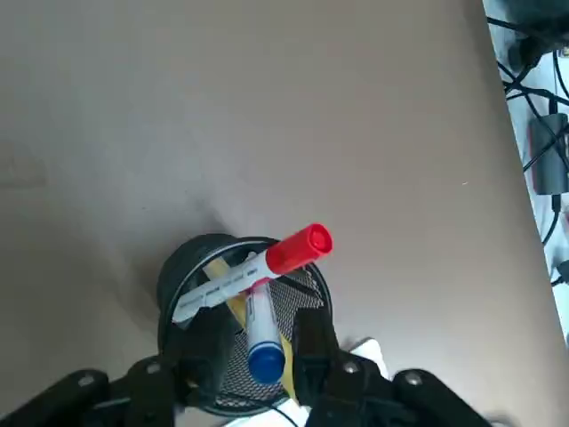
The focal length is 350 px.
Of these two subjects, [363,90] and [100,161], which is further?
[363,90]

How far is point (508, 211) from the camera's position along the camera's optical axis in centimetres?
39.5

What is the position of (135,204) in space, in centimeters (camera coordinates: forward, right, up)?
(23.6, -10.5, 0.9)

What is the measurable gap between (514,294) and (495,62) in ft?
0.876

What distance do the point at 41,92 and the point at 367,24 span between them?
267mm

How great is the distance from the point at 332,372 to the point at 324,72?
10.26 inches

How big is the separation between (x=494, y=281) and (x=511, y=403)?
0.149 meters

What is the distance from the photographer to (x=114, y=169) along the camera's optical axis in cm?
23.1

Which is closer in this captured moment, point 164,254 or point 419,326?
point 164,254

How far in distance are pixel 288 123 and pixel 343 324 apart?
7.11 inches

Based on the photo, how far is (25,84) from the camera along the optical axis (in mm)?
210

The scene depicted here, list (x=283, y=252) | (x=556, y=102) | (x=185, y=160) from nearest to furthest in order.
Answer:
1. (x=283, y=252)
2. (x=185, y=160)
3. (x=556, y=102)

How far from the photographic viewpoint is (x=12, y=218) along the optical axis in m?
0.208

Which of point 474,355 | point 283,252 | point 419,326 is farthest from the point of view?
point 474,355

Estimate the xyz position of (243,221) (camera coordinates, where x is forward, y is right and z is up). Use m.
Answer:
(0.268, -0.034, -0.003)

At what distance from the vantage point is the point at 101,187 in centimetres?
22.8

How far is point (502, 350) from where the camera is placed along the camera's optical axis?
0.393 meters

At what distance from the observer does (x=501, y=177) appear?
15.36 inches

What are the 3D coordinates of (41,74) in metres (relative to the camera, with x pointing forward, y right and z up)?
(0.213, -0.154, 0.090)

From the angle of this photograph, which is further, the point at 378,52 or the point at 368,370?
the point at 378,52

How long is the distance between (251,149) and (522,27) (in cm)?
36.0

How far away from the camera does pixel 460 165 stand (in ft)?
1.192

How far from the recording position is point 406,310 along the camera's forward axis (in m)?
0.335
